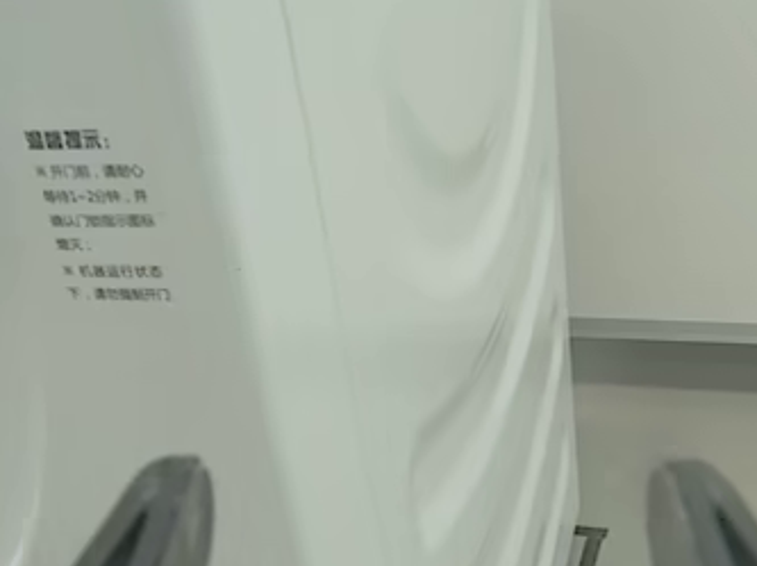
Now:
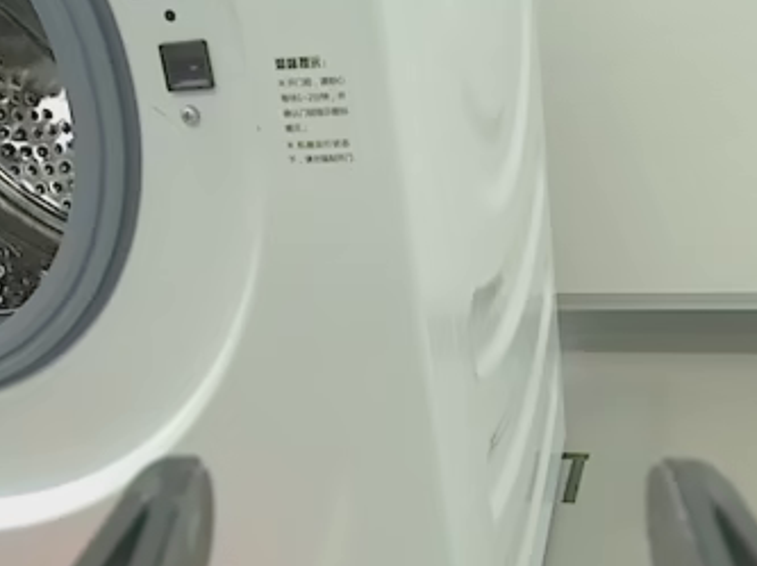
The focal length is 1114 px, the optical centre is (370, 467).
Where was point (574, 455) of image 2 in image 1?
[588, 530]
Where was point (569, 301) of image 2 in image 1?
[587, 328]
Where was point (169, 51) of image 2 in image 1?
out of view
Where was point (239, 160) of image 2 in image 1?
[4, 280]
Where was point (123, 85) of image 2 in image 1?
out of view
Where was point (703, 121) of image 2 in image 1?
out of view
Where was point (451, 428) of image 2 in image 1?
out of view
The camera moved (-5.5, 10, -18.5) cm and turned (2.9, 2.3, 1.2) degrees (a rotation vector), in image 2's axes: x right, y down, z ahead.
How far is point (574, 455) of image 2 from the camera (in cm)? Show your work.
Same point in image 1: (588, 530)
Lens distortion: small
With the camera's turn undone = (588, 530) rotated by (-2.9, -2.3, -1.2) degrees = (545, 582)
Shift in y = 582 - 455 = 127 px
Pixels from centre = 582 - 467 = 115 px
Depth = (focal length * move down - pixels from centre * move ahead) / shift = (1114 * 10 - 115 * (-18.5)) / 127 = (11140 - (-2127.5)) / 127 = 13267.5 / 127 = 104.5 cm
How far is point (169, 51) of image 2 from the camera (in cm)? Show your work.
Same point in image 1: out of view, so can't triangulate
Estimated depth ~ 47.3 cm
